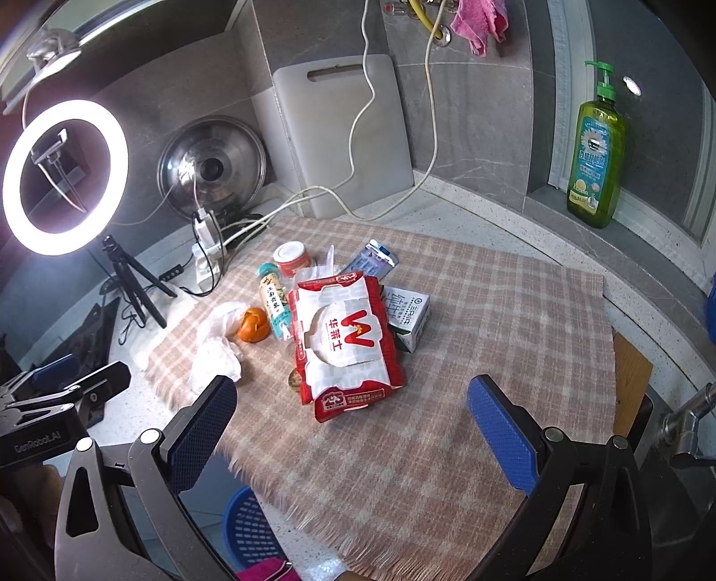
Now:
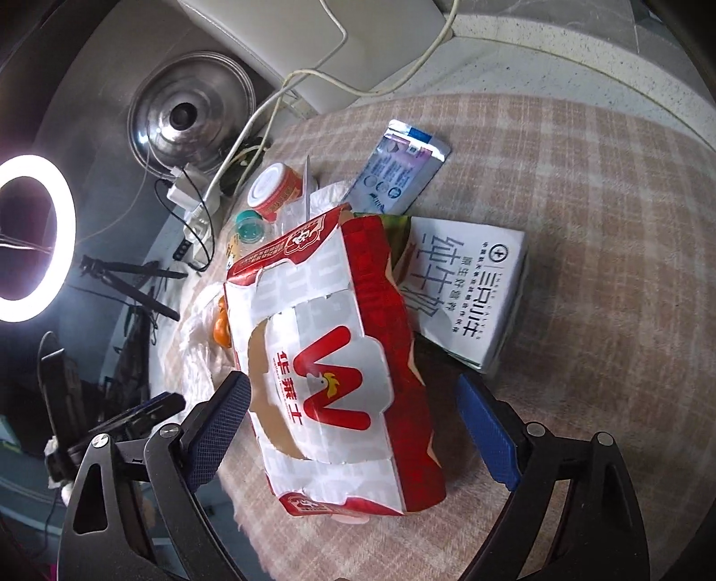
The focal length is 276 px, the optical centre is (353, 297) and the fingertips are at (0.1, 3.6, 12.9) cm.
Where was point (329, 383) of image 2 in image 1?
[358, 328]
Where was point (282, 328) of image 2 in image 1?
[335, 309]
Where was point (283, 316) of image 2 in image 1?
[336, 304]
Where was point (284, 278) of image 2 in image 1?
[336, 291]
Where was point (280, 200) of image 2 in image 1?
[298, 264]
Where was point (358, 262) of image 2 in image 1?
[370, 290]
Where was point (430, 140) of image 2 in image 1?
[389, 254]
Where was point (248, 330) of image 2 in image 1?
[313, 310]
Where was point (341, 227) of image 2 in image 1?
[364, 277]
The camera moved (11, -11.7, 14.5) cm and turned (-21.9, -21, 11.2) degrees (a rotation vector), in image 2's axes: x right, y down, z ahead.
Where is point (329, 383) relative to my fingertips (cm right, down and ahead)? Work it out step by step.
In image 1: (358, 328)
Lens distortion: small
Corrected for the turn = (358, 328) rotated by (21.9, 21, -11.2) degrees = (463, 205)
Parallax in y = 205 − 383 = -178 px
Pixels from centre = 205 − 297 = -92 px
Depth = (focal length × move down − pixels from centre × move ahead) / parallax = (276 × (-11.7) − (-92) × 14.5) / (-178) = (-3229.2 − (-1334)) / (-178) = -1895.2 / (-178) = 10.6 cm
Right of the camera ≈ -1.0 cm
Down from the camera ≈ 3.5 cm
From the fingertips = (right, down, depth) − fingertips = (-1.0, 3.5, 10.6) − (0.1, 3.6, 12.9) = (-1.1, -0.1, -2.3) cm
Would closing now pinch that exact spot? yes
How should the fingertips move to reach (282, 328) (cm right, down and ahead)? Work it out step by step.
In image 1: (335, 309)
Lens distortion: small
Corrected for the turn = (335, 309) rotated by (21.9, 21, -11.2) degrees = (433, 190)
Parallax in x = 433 − 282 = 151 px
Pixels from centre = 433 − 353 = 80 px
Depth = (focal length × move right − pixels from centre × move ahead) / parallax = (276 × 11 − 80 × 14.5) / 151 = (3036 − 1160) / 151 = 1876 / 151 = 12.4 cm
Right of the camera = (x − centre x) × depth / focal length = (282 − 353) × 12.4 / 276 = -3.2 cm
Down from the camera = (y − centre y) × depth / focal length = (328 − 297) × 12.4 / 276 = 1.4 cm
From the fingertips = (right, down, depth) − fingertips = (-3.2, 1.4, 12.4) − (0.1, 3.6, 12.9) = (-3.3, -2.2, -0.5) cm
Would closing now pinch that exact spot? no
